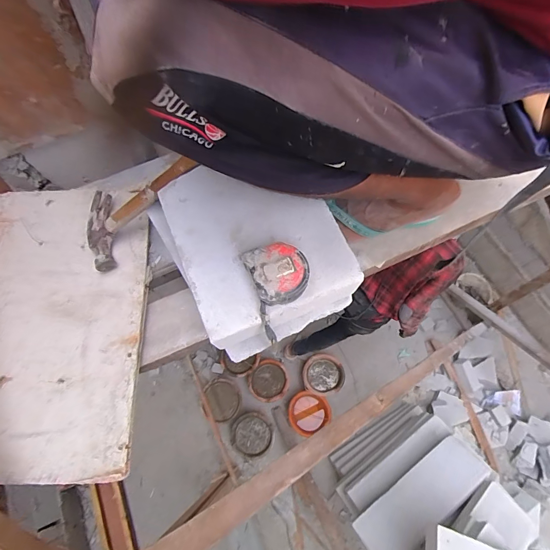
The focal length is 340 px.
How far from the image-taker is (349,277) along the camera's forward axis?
1.347 ft

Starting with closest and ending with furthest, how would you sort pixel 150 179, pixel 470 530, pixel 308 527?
pixel 150 179
pixel 470 530
pixel 308 527

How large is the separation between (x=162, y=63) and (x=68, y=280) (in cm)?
43.5

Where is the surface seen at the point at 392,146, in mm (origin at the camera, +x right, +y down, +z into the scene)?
(101, -111, 293)

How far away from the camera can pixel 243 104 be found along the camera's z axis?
0.249m

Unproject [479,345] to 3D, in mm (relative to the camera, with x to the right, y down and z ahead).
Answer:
(1399, 484, 2324)

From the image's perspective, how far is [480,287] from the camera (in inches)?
98.06

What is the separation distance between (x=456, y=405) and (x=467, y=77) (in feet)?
7.812

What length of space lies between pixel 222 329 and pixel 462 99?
0.314m

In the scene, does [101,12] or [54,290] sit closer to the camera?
[101,12]

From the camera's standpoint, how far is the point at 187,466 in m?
2.256

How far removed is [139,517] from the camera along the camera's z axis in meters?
1.986

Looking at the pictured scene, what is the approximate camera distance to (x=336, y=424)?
79.1 centimetres

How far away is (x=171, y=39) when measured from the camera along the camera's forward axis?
224 mm

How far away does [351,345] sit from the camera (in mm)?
2303

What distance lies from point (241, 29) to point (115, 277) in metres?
0.432

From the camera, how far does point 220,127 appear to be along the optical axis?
0.867 feet

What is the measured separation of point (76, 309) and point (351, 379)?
198.3 centimetres

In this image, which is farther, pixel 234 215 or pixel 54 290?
pixel 54 290

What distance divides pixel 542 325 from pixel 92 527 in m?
3.053

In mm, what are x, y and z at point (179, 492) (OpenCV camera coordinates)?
(-607, 1378, 2159)

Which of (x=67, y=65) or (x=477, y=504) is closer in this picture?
(x=67, y=65)

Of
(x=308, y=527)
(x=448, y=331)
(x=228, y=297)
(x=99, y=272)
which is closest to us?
(x=228, y=297)
